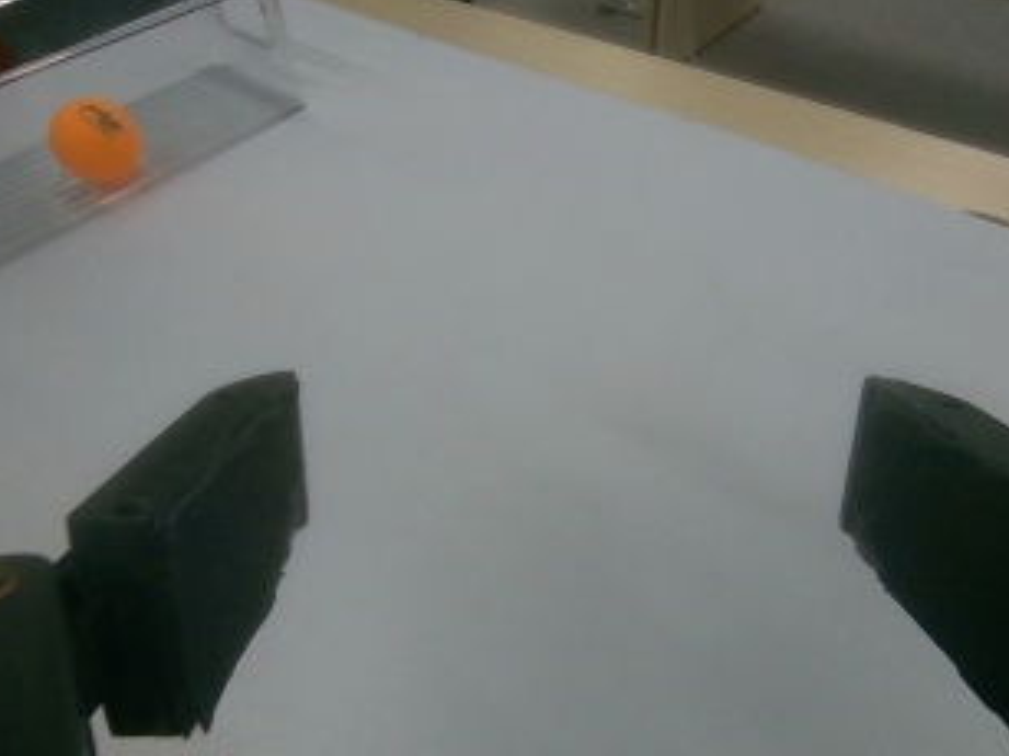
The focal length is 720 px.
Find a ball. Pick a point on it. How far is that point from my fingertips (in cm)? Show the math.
Where the fingertips would meet: pixel (564, 403), depth ≈ 11.2 cm
Ball: pixel (93, 142), depth ≈ 33.8 cm
Ahead = object depth - fingertip depth = 33.8 - 11.2 = 22.6 cm
Right of the fingertips ≈ -20.6 cm
Down from the fingertips ≈ -11.0 cm
Distance = sqrt(ahead^2 + right^2 + down^2) = sqrt(22.6^2 + (-20.6)^2 + (-11.0)^2) = 32.5 cm
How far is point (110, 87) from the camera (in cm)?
41.5
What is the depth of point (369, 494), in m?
0.235
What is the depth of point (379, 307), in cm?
29.6
